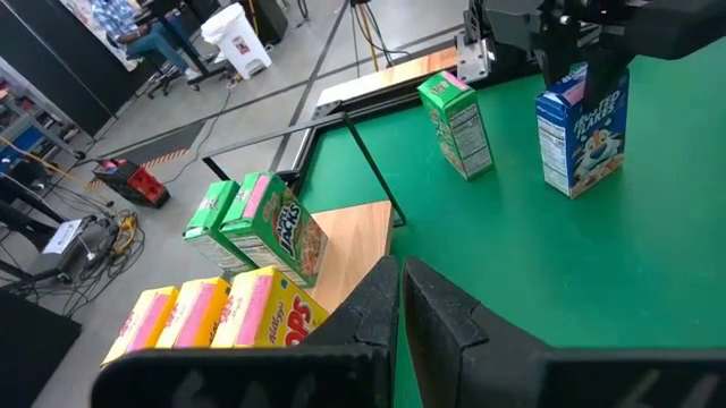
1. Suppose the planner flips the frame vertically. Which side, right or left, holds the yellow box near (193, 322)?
Left.
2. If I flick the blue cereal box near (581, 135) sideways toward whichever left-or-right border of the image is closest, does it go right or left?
Right.
